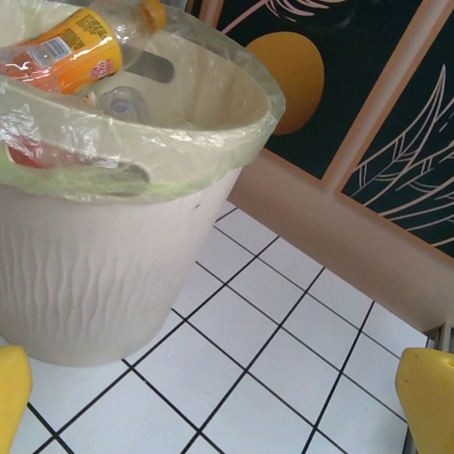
Q1. Would it be wrong to say the part of the bin at pixel x=89, y=246 is in the left half of the picture?
A1. no

Q2. Suppose the bottle at pixel x=106, y=35 stays put and the gripper edges left from the camera's view. Does the gap between them shrink?
A2. yes

